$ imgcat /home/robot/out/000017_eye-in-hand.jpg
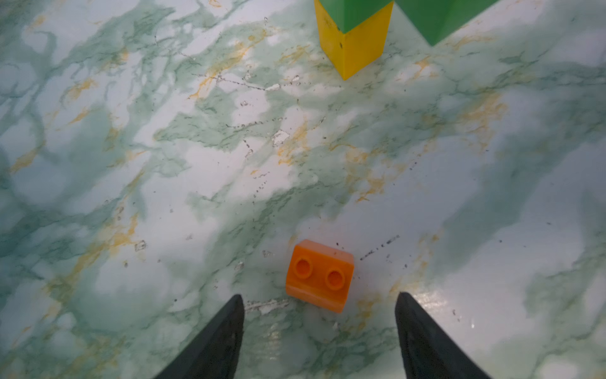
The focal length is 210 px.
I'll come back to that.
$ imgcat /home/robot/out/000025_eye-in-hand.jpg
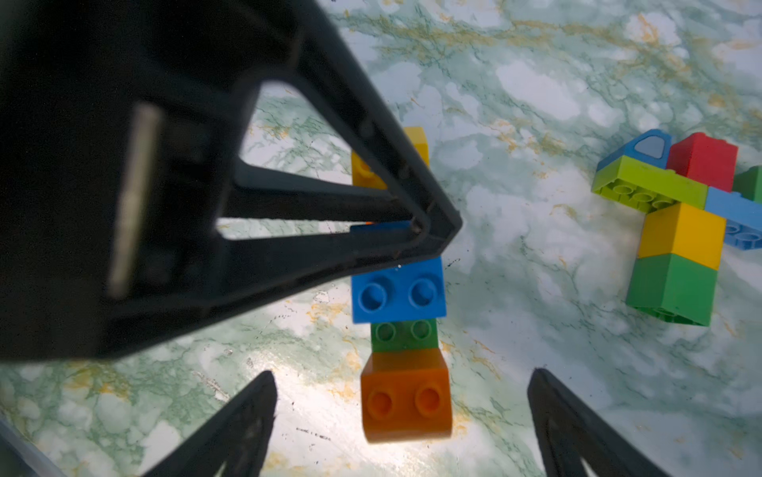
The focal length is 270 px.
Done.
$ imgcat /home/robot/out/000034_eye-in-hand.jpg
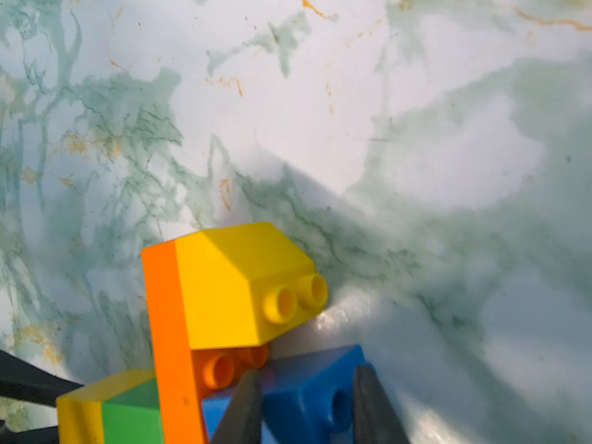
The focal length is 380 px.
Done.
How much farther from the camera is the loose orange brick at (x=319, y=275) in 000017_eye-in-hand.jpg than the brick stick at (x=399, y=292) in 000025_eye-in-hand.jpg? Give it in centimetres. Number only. 2.3
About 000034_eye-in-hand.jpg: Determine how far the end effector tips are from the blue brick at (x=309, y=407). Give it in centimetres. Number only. 0.8
